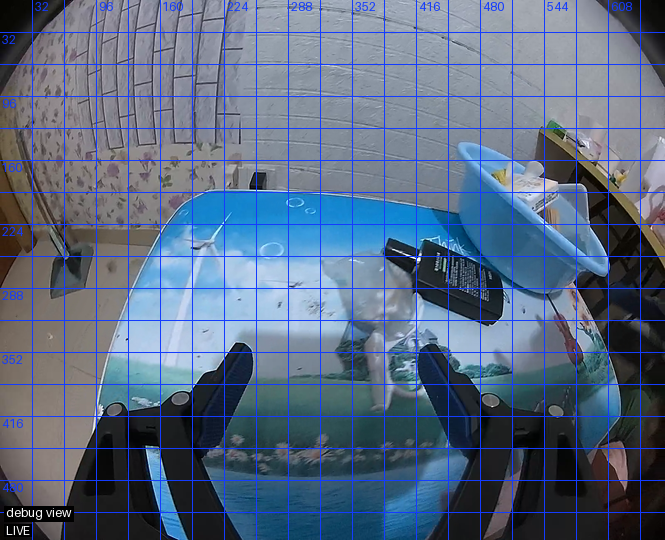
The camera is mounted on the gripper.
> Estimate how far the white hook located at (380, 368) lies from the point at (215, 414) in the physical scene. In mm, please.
approx. 107 millimetres
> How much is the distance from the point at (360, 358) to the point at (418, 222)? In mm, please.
approx. 191 millimetres
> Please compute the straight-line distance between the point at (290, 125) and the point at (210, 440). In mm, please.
approx. 693 millimetres
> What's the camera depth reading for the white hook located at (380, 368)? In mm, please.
approx. 150 millimetres
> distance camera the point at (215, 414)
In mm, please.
approx. 68 millimetres
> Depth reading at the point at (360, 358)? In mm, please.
approx. 165 millimetres
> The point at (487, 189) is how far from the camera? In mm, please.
approx. 210 millimetres
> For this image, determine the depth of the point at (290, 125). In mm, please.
approx. 580 millimetres
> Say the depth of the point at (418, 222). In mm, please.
approx. 287 millimetres
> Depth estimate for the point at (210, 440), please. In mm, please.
approx. 60 millimetres
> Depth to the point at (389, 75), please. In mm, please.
approx. 470 millimetres
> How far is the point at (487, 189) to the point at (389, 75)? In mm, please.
approx. 484 millimetres
